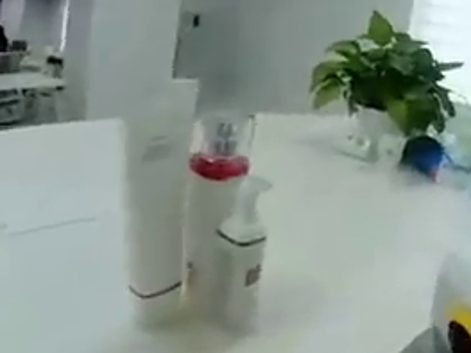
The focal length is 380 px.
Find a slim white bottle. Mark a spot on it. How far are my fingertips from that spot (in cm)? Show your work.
Where the fingertips would meet: pixel (250, 351), depth ≈ 12.4 cm
Slim white bottle: pixel (239, 246), depth ≈ 26.5 cm
Forward = object depth - fingertip depth = 26.5 - 12.4 = 14.1 cm
Right of the fingertips ≈ -1.1 cm
Down from the fingertips ≈ -2.1 cm
Total distance = √(forward² + right² + down²) = √(14.1² + (-1.1)² + (-2.1)²) = 14.3 cm
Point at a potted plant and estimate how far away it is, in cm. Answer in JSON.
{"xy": [387, 74], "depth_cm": 84.6}
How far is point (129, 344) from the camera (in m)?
0.260
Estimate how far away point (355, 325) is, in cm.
32.0
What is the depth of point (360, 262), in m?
0.429
